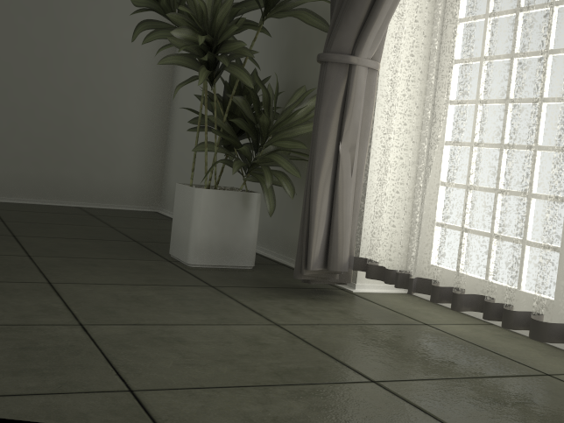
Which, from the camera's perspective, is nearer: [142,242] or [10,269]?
[10,269]

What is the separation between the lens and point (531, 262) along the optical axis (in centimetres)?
229

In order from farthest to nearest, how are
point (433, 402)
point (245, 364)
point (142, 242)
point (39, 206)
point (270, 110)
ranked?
1. point (39, 206)
2. point (142, 242)
3. point (270, 110)
4. point (245, 364)
5. point (433, 402)

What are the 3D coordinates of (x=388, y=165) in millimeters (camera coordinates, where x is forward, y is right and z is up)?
(2965, 409, 175)

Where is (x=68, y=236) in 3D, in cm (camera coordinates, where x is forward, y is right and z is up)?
(406, -112, -13)

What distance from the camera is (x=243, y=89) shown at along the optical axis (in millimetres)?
3821

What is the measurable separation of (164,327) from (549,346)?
1275 mm

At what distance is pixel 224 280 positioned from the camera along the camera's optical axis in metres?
3.20

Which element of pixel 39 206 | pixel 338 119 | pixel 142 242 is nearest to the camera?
pixel 338 119

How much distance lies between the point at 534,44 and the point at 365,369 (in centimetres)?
110

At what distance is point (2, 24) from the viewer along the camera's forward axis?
17.6 ft

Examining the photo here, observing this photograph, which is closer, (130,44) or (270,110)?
(270,110)

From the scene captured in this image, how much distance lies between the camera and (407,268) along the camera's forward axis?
285cm

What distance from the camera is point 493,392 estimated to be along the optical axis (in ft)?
6.46

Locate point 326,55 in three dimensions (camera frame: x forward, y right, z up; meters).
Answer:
(2.92, 0.17, 0.59)

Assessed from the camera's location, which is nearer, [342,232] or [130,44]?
[342,232]

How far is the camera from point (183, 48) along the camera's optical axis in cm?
317

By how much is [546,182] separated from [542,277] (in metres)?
0.29

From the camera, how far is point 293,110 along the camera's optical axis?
11.5 ft

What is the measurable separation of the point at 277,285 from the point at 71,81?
309 cm

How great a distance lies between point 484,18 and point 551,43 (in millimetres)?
380

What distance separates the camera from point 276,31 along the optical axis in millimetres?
4192

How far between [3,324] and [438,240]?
1393mm
